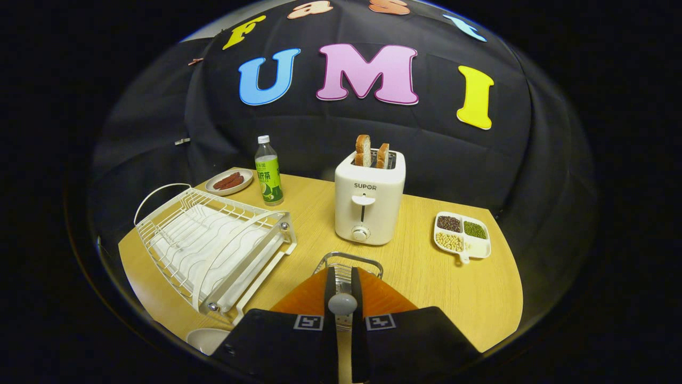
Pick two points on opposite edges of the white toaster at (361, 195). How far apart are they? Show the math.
Actual span ≈ 11.3 cm
Edge pixels: (335, 193), (401, 199)
Apparent span = √((401 − 335)² + (199 − 193)²) = 66 px
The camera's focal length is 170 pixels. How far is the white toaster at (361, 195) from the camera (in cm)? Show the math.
Depth = focal length × actual span / apparent span = 170 × 11.3 / 66 = 29.1 cm
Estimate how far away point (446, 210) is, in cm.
46.2
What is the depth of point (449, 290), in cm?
23.1
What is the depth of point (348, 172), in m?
0.286
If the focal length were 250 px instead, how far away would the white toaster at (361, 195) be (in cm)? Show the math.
Depth = focal length × actual span / apparent span = 250 × 11.3 / 66 = 42.8 cm
